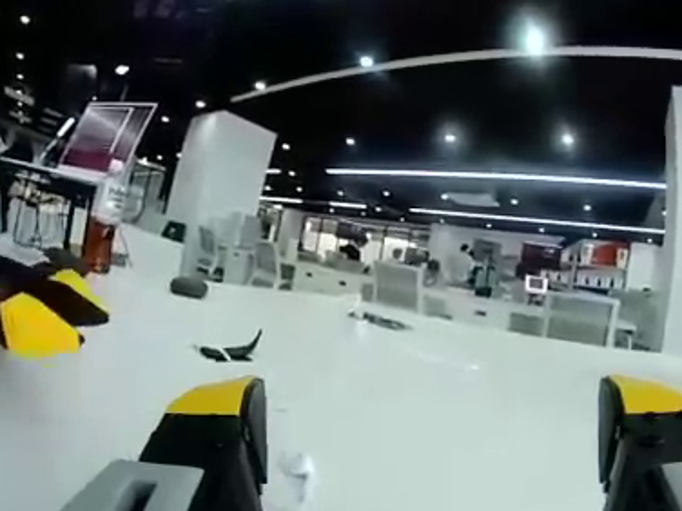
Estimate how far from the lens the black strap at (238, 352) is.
Maybe 0.41 meters.
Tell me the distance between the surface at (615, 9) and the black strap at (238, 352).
It comes to 2.96 meters.
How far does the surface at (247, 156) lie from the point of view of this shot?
Depth: 5.16 meters.
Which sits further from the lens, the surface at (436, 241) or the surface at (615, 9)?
Probably the surface at (436, 241).
